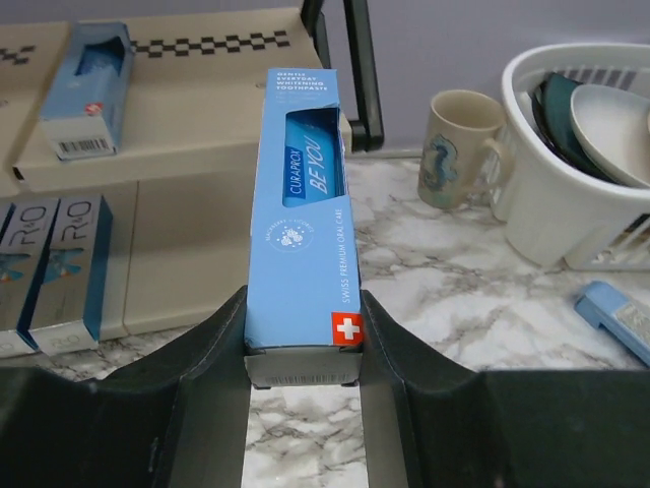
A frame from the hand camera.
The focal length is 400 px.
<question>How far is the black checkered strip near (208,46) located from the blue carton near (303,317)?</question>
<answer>roughly 36.2 cm</answer>
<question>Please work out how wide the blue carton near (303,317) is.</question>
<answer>Close to 3.7 cm.</answer>
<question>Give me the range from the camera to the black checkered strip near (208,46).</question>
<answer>Around 38.8 cm.</answer>
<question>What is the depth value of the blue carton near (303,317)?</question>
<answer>Estimated at 12.2 cm.</answer>
